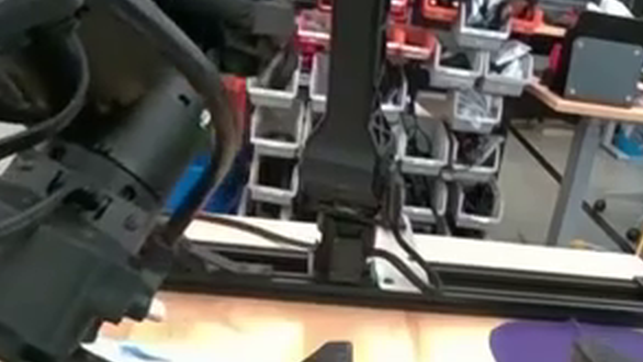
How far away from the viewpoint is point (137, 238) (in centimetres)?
25.0

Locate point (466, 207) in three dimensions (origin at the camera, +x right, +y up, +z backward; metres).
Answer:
(0.491, -0.090, -2.355)

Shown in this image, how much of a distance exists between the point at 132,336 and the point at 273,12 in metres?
0.345

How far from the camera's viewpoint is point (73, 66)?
245mm

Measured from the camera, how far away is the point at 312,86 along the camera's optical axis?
219.2 cm

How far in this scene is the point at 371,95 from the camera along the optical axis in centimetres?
58.3

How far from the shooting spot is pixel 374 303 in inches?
25.53

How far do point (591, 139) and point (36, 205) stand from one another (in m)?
2.518

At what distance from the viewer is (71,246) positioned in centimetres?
23.8

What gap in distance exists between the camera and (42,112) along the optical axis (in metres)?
0.256

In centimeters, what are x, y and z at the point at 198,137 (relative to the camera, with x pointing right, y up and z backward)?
(-4.8, 1.7, -29.3)

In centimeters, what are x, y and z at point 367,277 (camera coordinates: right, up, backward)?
(4.4, -9.1, -66.1)

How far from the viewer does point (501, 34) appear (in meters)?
2.103

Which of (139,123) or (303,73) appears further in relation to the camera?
(303,73)

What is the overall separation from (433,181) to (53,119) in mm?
2088

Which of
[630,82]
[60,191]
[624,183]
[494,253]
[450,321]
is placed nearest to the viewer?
[60,191]

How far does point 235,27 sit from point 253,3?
0.040ft

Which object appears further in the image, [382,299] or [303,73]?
[303,73]

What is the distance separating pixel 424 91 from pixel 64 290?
2.049 m

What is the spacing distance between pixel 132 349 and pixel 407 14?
70.42 inches

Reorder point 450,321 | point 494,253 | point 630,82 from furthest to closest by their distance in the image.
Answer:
point 630,82 > point 494,253 > point 450,321

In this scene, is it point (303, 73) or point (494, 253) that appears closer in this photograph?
point (494, 253)

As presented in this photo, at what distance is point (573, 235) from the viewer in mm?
2792
